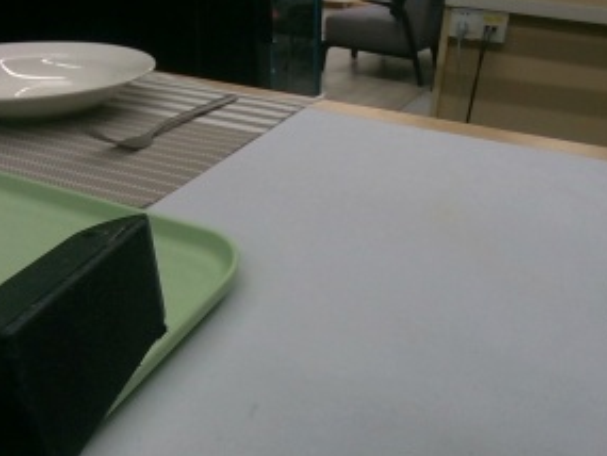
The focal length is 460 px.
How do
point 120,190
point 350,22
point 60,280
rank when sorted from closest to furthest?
1. point 60,280
2. point 120,190
3. point 350,22

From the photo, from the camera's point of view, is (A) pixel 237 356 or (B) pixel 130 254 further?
(A) pixel 237 356

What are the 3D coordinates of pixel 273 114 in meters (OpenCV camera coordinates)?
(-0.028, -0.111, 0.460)

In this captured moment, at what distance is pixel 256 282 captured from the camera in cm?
23.8

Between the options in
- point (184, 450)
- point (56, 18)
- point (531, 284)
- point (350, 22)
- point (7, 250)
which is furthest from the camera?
point (350, 22)

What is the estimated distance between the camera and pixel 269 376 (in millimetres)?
186

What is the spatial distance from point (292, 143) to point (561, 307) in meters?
0.253

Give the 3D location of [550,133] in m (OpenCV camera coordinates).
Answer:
(0.788, -0.303, 1.402)

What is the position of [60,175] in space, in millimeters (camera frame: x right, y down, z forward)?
(-167, -36, 340)

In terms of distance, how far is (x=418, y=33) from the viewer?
10.178 ft

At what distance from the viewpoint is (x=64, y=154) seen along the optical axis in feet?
1.223

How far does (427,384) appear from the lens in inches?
7.02

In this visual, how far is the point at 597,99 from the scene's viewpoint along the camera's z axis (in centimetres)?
131.0

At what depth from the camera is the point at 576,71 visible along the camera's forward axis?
1.307 meters

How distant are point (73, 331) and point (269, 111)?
416 mm

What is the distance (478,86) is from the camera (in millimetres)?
1443

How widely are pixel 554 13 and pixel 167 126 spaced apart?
1289 millimetres

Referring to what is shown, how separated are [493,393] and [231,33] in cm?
153.9

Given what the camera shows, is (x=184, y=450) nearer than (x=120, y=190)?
Yes

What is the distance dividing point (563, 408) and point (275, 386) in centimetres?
11.2

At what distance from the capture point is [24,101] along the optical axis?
37.5cm

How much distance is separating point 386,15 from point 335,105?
2950 millimetres

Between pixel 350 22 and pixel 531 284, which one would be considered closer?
pixel 531 284
